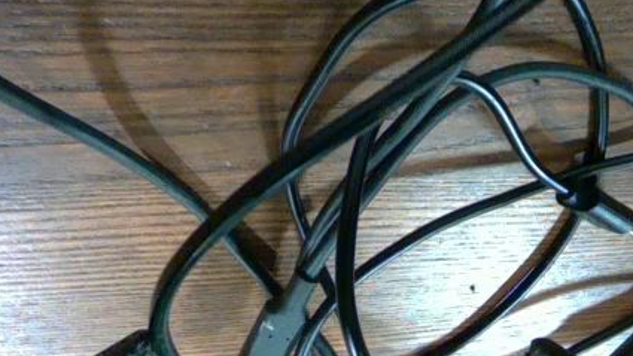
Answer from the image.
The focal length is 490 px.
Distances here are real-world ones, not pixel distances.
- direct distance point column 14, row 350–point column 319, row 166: 3.8 inches
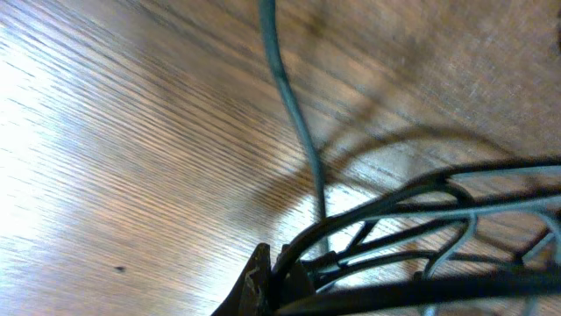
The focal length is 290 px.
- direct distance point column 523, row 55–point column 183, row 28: 4.1 inches
